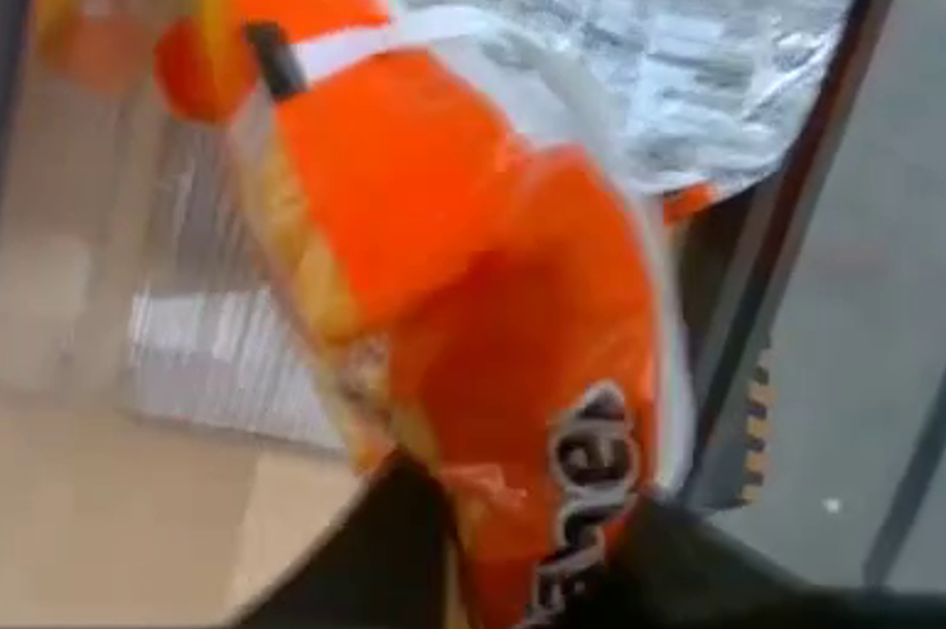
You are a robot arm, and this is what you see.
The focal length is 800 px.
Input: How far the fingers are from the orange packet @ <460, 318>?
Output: 1.6 inches
